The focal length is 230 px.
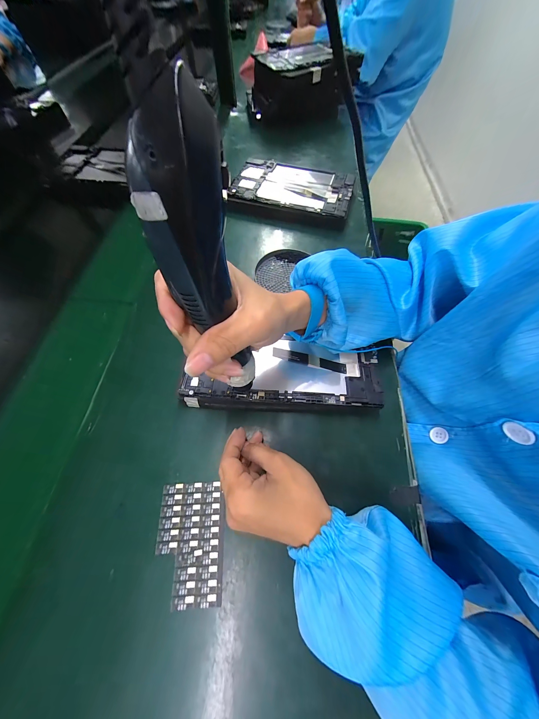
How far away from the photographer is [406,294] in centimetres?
28.0

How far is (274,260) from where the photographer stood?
1.309 ft

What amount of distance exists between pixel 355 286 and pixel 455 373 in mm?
154

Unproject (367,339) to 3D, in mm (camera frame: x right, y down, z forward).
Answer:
(119, -24, 282)

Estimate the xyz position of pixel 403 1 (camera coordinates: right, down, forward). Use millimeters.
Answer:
(367, -982, 641)

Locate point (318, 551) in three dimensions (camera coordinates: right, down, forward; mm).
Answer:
(37, 146, 178)

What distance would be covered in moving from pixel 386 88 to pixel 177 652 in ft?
4.578

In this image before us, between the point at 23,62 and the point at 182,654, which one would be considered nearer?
the point at 182,654

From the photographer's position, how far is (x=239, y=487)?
7.55 inches

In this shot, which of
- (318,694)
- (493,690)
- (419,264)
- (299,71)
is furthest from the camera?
(299,71)

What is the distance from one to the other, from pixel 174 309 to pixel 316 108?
758mm

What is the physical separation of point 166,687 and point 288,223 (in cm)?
60.4

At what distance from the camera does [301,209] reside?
43.9 centimetres

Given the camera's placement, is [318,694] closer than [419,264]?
Yes

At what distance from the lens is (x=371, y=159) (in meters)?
1.001

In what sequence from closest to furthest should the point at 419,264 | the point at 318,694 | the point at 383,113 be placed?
the point at 318,694
the point at 419,264
the point at 383,113

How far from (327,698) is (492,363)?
317 millimetres

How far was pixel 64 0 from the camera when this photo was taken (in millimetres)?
776

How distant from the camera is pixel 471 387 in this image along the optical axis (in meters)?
0.239

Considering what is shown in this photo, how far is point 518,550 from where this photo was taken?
0.524ft

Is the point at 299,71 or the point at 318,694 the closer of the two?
the point at 318,694

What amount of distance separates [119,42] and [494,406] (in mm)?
1530

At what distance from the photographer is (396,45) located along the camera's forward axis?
71.8 cm
